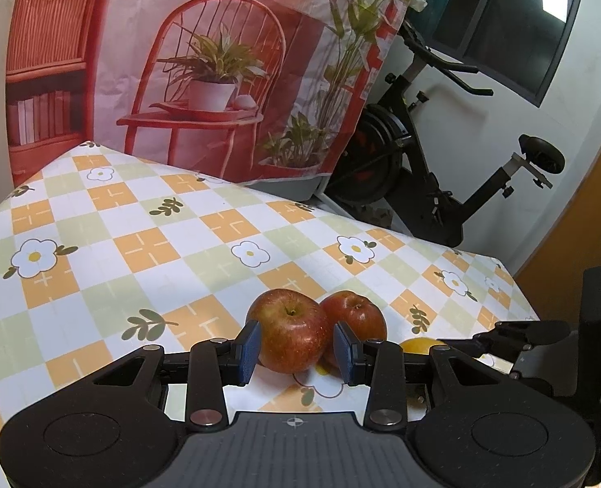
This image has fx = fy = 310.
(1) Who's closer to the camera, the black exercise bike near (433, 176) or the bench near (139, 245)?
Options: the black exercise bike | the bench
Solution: the bench
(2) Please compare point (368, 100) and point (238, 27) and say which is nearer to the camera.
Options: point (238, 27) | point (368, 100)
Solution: point (238, 27)
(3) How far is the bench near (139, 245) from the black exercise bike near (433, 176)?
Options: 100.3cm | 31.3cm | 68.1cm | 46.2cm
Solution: 100.3cm
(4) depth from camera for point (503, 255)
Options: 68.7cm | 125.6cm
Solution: 125.6cm
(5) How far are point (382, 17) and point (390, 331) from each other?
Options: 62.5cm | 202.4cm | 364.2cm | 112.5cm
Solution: 112.5cm
